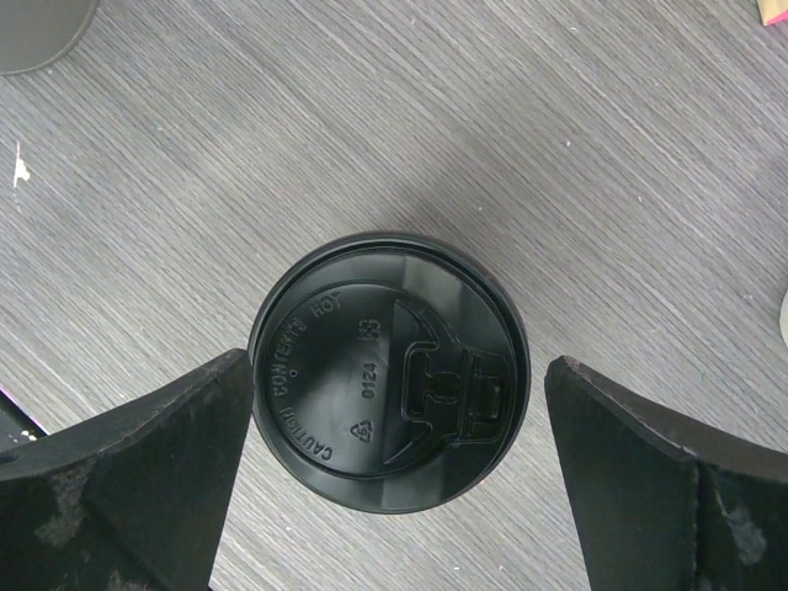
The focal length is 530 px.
**Question:** How far away is the black lid from the hand's fingertips?
**Answer:** 0.004 metres

